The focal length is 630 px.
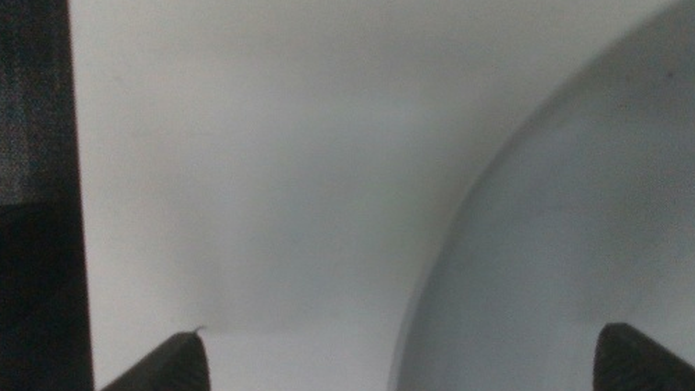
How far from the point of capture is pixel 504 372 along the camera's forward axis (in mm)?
139

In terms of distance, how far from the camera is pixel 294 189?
132mm

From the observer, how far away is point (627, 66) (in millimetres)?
128

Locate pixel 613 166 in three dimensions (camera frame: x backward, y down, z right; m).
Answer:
(-0.131, -0.006, 0.056)

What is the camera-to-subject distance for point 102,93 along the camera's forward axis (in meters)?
0.13

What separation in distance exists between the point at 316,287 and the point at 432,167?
35mm

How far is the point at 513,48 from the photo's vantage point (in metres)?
0.13

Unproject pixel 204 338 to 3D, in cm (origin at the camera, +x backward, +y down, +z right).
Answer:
(-13.7, 3.1, -3.1)

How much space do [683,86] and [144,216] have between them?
0.12m

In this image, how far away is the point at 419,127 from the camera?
0.13 m

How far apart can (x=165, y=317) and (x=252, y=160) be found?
3.9 cm

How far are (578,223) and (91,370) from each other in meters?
0.11

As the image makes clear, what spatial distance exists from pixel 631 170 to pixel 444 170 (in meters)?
0.04

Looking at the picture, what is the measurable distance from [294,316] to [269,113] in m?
0.04

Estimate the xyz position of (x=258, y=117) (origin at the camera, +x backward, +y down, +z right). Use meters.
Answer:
(-0.130, -0.016, -0.018)

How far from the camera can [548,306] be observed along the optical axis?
0.447ft

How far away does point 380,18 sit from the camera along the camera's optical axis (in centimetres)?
12.6

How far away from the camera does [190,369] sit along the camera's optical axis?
0.11 m
